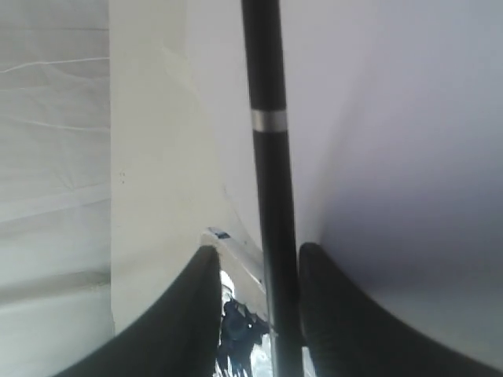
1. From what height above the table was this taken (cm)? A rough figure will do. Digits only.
9
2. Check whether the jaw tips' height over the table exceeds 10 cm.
no
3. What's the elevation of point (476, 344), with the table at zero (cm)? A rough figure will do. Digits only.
0
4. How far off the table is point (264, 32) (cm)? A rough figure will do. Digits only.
3
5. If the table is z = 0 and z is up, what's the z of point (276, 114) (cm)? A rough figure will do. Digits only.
3
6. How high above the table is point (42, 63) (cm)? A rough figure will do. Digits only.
7
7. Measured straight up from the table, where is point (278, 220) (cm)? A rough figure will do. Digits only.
3
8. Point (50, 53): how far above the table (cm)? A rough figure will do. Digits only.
6
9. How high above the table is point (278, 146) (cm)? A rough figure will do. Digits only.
3
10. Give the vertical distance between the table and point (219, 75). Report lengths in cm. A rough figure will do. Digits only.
0
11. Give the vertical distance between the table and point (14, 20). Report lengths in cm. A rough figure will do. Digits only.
10
